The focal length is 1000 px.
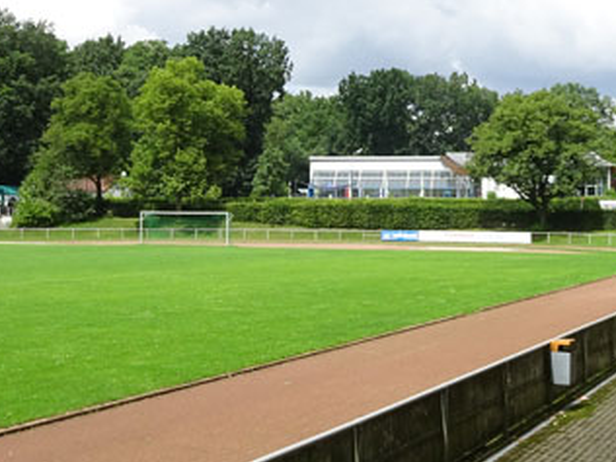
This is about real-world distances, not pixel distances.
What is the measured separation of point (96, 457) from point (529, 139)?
66176 millimetres

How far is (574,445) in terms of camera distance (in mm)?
11346

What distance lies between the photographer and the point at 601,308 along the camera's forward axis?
25.4 meters

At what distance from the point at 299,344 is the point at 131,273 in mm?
19223

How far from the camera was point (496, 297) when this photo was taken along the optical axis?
28015mm

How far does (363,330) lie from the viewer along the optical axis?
2048 cm

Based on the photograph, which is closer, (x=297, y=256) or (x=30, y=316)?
(x=30, y=316)

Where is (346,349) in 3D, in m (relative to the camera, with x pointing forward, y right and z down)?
(17.83, 0.68, 2.11)

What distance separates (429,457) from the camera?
9518 millimetres

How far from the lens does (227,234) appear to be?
6956 cm

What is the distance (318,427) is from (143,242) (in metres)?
56.7

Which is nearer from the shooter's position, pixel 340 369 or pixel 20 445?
pixel 20 445

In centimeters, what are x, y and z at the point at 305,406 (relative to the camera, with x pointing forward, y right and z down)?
(1295, -3, 226)

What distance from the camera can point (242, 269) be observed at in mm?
39513

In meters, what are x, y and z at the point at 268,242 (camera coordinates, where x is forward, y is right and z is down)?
(71.48, -2.83, 0.83)

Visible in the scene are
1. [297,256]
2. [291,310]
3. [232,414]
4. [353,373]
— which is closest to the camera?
[232,414]

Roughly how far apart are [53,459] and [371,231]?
68.1 metres

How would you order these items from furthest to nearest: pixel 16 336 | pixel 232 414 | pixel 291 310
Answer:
pixel 291 310 → pixel 16 336 → pixel 232 414

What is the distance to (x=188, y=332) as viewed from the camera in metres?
20.0

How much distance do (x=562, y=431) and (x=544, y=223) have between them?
6554 cm

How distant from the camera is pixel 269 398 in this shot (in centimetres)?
1346

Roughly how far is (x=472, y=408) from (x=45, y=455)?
4.50 metres

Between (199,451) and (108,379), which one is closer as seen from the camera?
(199,451)
